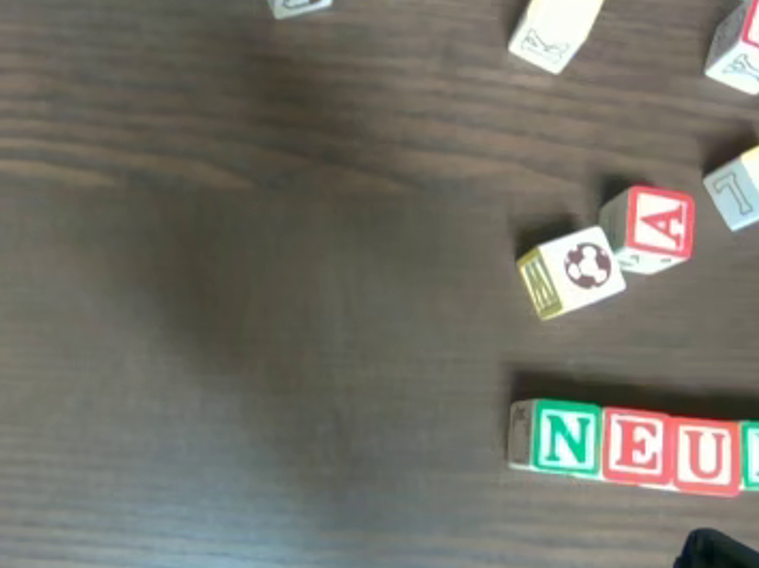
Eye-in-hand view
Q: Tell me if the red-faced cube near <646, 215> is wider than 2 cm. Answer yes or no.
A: Yes
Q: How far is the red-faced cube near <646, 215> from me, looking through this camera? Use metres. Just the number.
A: 0.306
